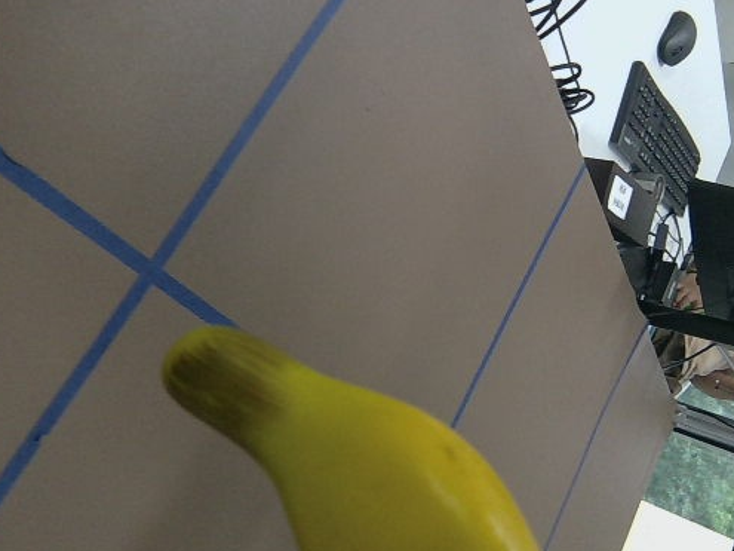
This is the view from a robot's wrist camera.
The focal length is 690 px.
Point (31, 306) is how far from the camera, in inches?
approx. 13.9 inches

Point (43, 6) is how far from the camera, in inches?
approx. 12.7 inches

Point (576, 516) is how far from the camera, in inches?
approx. 41.2 inches

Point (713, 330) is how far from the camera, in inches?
approx. 44.3 inches

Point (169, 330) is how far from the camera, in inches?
approx. 16.5 inches

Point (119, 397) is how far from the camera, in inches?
approx. 15.9 inches

